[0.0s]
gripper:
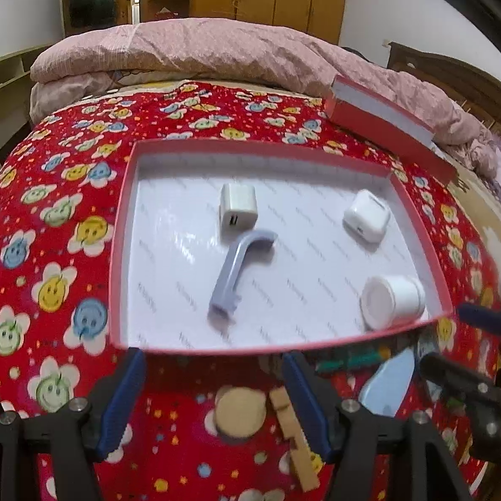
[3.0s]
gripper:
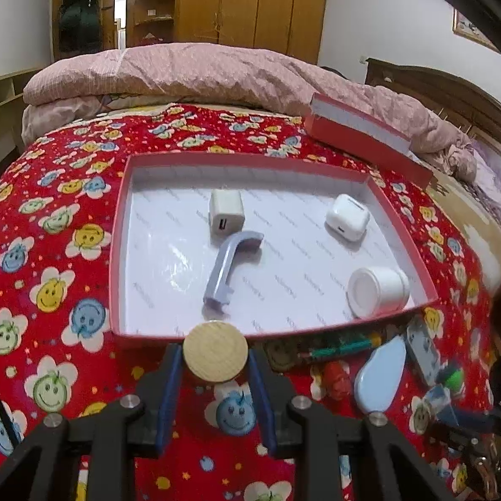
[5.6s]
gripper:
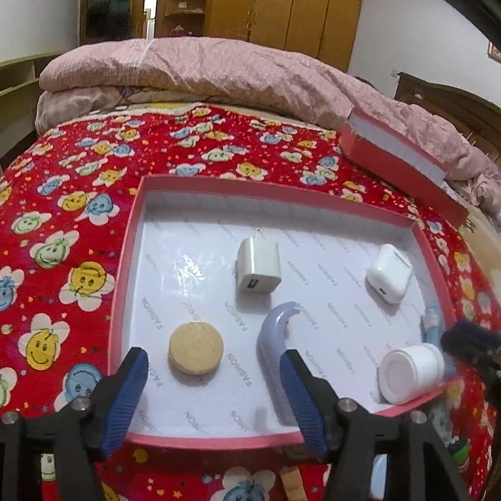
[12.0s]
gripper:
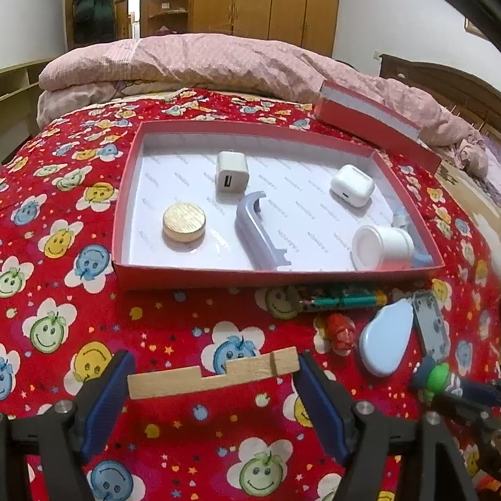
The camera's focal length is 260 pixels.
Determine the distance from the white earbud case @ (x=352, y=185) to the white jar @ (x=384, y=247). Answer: 92 mm.
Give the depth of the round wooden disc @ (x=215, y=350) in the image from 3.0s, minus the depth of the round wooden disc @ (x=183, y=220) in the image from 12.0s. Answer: -59 mm.
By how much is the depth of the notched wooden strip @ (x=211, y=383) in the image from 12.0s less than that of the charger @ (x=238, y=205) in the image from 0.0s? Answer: 75 mm.
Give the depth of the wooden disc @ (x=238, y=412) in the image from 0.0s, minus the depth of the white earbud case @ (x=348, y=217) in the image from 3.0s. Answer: -80 mm.
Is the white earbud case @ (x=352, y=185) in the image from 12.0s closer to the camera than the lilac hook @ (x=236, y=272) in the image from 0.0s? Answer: No.
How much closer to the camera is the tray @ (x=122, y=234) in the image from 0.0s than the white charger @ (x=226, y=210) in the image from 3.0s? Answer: 28 mm.
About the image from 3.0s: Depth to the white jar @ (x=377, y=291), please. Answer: 160 mm.
